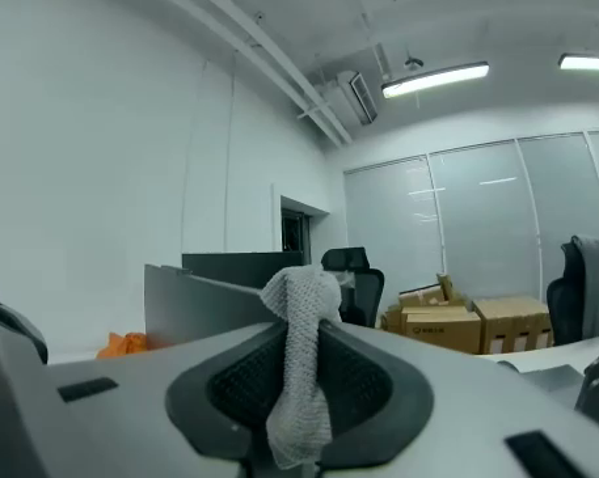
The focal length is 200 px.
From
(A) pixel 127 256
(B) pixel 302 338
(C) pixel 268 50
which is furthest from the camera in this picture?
(C) pixel 268 50

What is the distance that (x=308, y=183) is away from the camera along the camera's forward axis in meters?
2.43

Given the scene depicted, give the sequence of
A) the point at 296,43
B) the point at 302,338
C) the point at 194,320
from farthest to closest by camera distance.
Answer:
the point at 296,43 → the point at 194,320 → the point at 302,338

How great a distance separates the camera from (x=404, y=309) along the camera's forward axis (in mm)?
1976

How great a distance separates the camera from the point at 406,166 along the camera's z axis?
234.1 centimetres

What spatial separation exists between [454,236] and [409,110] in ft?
5.96

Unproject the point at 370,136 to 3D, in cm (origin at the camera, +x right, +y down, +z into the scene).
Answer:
(103.7, -147.8, 259.7)

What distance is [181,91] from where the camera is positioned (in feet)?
3.45

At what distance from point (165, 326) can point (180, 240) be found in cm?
94.2

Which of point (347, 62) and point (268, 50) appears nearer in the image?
point (268, 50)

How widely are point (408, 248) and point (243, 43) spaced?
2.74 m

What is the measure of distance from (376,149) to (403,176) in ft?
1.77

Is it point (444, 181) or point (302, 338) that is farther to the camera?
point (444, 181)

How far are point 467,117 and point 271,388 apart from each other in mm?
3265

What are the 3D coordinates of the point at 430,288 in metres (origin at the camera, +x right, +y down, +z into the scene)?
(1.435, 0.563, 1.948)

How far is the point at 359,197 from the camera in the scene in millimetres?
2684

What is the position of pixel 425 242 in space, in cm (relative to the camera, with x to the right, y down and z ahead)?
(154.2, 6.4, 221.8)

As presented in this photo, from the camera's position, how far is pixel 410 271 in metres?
2.30

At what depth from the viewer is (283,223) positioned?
7.993 feet

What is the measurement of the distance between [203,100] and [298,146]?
132.0 cm

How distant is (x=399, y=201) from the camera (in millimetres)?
2402

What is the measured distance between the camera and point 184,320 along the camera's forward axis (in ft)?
0.72
